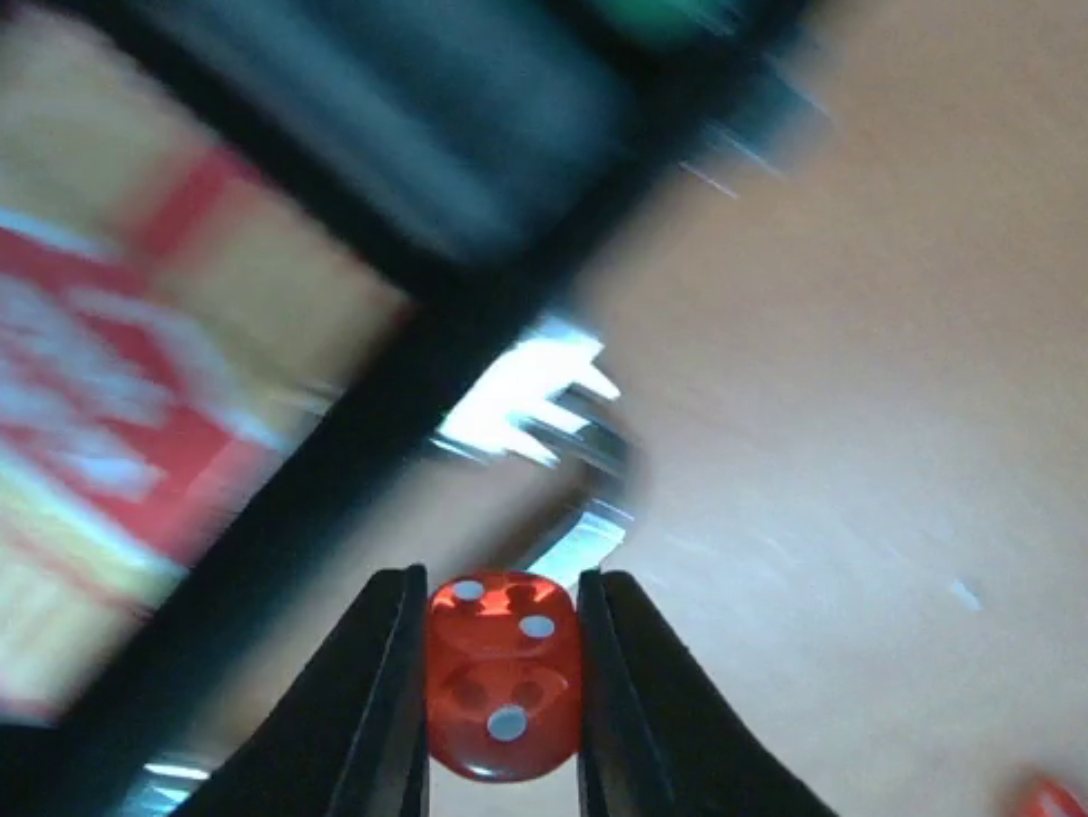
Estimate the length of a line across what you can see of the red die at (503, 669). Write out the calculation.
Physical size ≈ 2.0 cm
Edges: (503, 573), (503, 780)
Size in pixels = 780 - 573 = 207 px
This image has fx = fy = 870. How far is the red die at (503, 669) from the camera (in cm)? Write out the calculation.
Depth = focal length · physical size / size in pixels = 870 · 2.0 / 207 = 8.4 cm
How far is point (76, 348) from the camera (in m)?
0.128
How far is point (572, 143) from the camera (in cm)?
13.0
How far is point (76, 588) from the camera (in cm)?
13.3
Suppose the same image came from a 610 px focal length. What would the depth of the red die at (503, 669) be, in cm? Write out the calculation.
Depth = focal length · physical size / size in pixels = 610 · 2.0 / 207 = 5.9 cm
